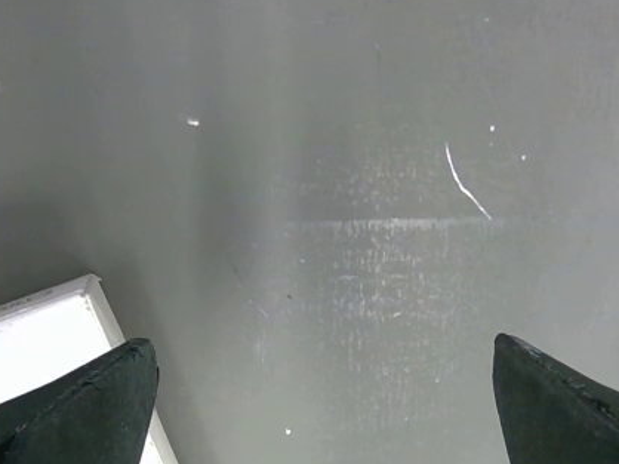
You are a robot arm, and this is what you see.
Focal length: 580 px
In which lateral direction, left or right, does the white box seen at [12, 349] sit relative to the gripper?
Left, judging by the image.
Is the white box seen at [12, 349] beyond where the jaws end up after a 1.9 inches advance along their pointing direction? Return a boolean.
false
